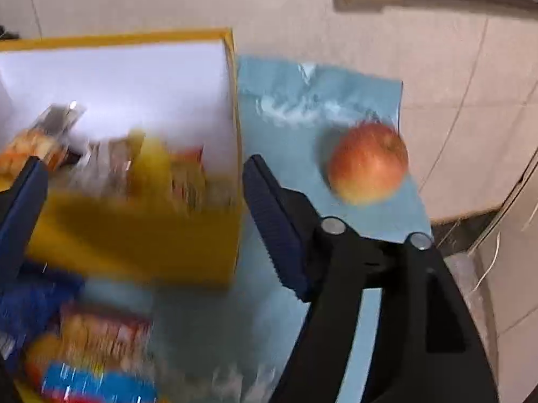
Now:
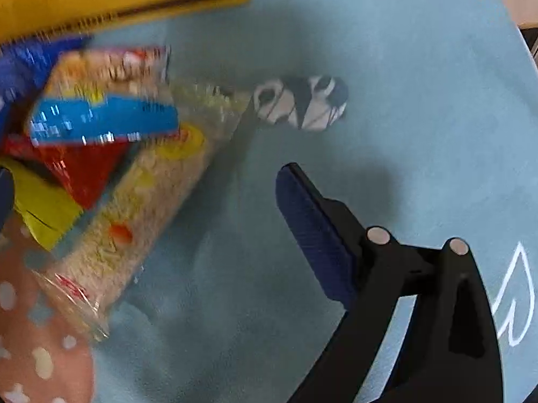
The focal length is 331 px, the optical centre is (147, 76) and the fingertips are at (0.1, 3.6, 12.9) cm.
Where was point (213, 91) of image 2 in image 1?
[183, 377]
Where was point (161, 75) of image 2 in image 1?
[145, 349]
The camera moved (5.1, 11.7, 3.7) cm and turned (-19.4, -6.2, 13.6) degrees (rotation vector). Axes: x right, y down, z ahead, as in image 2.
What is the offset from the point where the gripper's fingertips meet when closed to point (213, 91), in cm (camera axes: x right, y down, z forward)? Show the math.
In image 1: (183, 377)
Lens distortion: too large to triangulate
Depth by eye ≈ 16.1 cm
Right of the camera = (x − centre x) × depth / focal length = (213 − 147) × 16.1 / 331 = 3.2 cm
Down from the camera = (y − centre y) × depth / focal length = (91 − 76) × 16.1 / 331 = 0.7 cm
From the fingertips = (right, down, depth) − fingertips = (3.2, 0.7, 16.1) − (0.1, 3.6, 12.9) = (3.1, -2.9, 3.2) cm
If I closed now, would that point be between the fingertips? no
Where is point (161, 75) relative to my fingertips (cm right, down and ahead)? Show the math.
In image 1: (145, 349)
Lens distortion: too large to triangulate
Depth by eye ≈ 18.1 cm
Right of the camera = (x − centre x) × depth / focal length = (161 − 147) × 18.1 / 331 = 0.8 cm
Down from the camera = (y − centre y) × depth / focal length = (75 − 76) × 18.1 / 331 = -0.1 cm
From the fingertips = (right, down, depth) − fingertips = (0.8, -0.1, 18.1) − (0.1, 3.6, 12.9) = (0.7, -3.7, 5.2) cm
If I closed now, would that point be between the fingertips? no
